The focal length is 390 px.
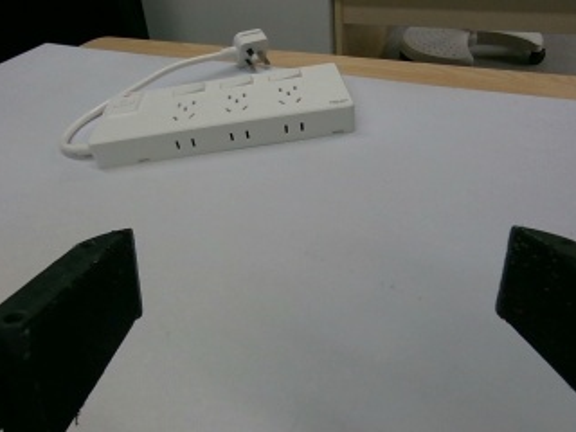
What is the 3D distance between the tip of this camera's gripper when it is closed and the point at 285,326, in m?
0.093

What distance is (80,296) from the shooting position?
71 millimetres

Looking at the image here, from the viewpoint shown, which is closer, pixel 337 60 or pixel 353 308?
pixel 353 308

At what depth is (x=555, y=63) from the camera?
1694 millimetres

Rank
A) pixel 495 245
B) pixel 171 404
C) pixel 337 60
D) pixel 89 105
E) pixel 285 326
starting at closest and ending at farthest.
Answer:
pixel 171 404 → pixel 285 326 → pixel 495 245 → pixel 89 105 → pixel 337 60

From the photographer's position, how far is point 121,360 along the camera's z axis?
188 millimetres

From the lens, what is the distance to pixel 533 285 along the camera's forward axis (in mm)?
84

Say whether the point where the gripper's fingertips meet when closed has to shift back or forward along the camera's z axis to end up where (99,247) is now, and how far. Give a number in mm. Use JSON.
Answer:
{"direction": "back", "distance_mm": 30}

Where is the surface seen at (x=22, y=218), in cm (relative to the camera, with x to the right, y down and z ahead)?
(-19.4, 0.2, 28.1)

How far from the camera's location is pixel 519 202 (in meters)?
0.238

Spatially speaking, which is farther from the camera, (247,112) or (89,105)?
(89,105)

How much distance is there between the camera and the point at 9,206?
0.965ft

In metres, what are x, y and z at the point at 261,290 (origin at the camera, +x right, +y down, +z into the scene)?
(-0.014, 0.040, 0.211)

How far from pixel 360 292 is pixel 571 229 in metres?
0.125

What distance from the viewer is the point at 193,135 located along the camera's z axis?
1.001 ft

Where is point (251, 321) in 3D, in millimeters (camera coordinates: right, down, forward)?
(-19, 53, 197)

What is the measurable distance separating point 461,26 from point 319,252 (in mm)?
1297

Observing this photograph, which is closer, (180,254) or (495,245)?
(495,245)

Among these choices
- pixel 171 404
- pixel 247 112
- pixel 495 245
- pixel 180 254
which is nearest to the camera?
pixel 171 404

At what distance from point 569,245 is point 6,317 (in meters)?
0.104

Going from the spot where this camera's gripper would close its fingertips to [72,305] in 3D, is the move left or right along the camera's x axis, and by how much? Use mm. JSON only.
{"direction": "left", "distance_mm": 46}

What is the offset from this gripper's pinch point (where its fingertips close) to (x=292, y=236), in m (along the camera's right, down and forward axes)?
(-0.005, 0.004, 0.125)

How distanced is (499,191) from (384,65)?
0.864ft

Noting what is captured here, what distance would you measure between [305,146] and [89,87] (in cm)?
30.2

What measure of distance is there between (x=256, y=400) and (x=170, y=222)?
0.136 metres

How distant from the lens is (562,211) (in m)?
0.229

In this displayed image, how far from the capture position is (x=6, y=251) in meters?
0.256
